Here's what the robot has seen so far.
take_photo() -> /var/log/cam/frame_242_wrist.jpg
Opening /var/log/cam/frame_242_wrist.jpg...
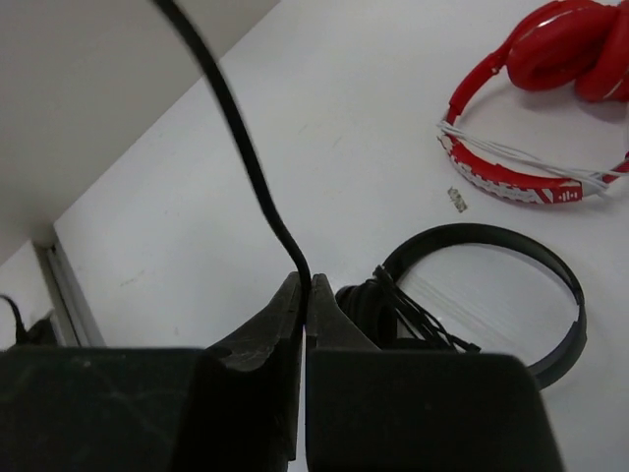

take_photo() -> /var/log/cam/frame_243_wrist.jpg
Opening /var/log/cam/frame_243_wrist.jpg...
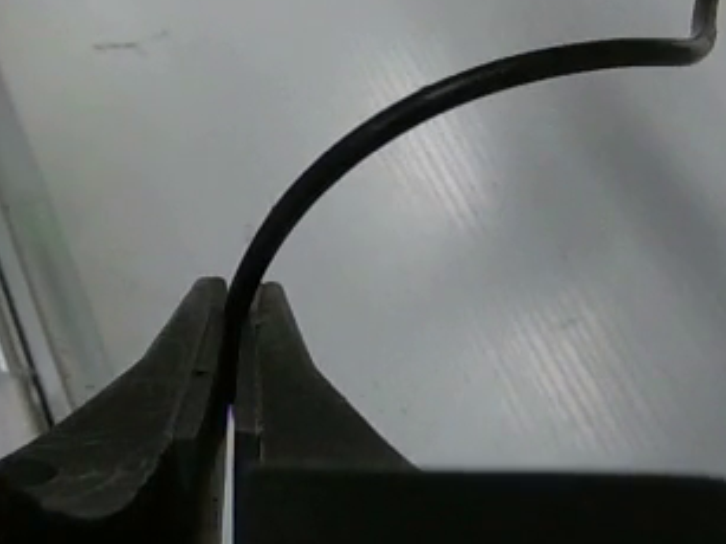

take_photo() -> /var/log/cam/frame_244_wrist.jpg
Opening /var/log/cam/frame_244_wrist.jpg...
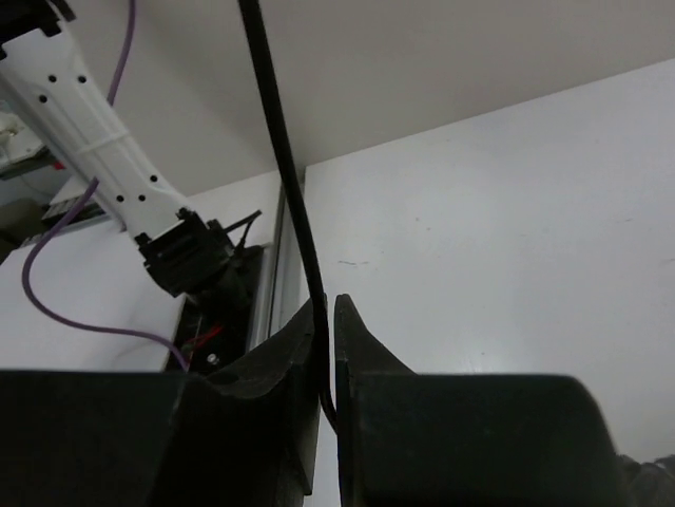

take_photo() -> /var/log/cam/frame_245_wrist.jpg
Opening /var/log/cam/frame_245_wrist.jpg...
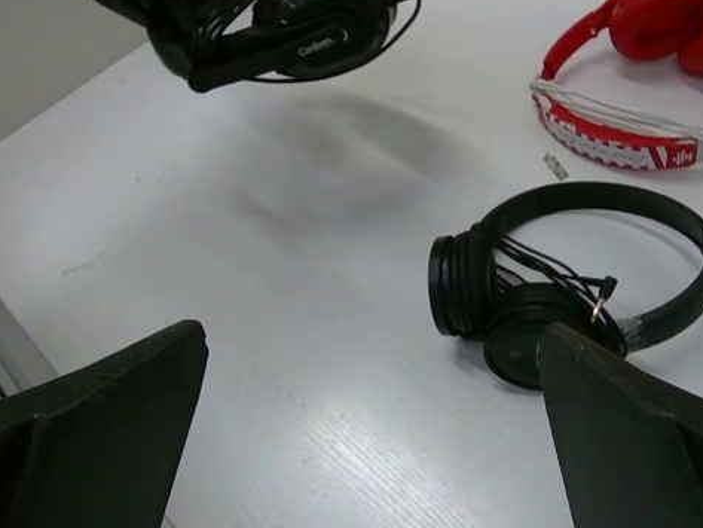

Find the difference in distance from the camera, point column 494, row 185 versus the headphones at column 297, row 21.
10.2 cm
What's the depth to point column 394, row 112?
55.6 cm
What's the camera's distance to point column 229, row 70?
38.5 cm
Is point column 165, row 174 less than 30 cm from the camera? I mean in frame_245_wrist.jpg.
no
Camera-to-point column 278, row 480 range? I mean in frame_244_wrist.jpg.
6.2 cm
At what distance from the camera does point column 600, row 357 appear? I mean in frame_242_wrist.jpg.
27.1 cm
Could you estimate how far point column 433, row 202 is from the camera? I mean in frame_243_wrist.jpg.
40.3 cm
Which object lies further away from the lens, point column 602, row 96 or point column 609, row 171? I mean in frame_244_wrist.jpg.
point column 602, row 96
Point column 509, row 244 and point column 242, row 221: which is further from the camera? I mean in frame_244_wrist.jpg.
point column 242, row 221
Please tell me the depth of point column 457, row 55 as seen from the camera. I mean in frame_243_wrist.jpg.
41.6 cm
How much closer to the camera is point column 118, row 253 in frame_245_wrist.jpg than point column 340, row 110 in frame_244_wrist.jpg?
12.3 cm
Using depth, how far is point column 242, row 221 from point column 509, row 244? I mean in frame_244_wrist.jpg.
36.7 cm
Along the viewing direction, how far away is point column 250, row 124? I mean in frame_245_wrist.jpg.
59.8 cm
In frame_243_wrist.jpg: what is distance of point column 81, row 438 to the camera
8.3 cm
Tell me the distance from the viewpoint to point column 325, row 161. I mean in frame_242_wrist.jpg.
47.2 cm
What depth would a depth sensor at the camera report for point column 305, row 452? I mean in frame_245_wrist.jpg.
38.0 cm
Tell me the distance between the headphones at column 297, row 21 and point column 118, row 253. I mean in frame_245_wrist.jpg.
27.7 cm
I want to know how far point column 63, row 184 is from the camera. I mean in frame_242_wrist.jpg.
63.6 cm
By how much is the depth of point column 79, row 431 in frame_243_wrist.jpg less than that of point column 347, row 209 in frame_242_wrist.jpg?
33.9 cm
